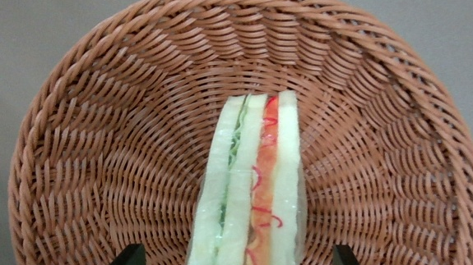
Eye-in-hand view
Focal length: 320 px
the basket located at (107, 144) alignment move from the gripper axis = Left: 10.5 centimeters, then up: 4.2 centimeters
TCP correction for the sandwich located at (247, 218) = Right: 0.3 centimeters, then up: 2.1 centimeters
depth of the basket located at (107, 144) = 23.6 centimeters
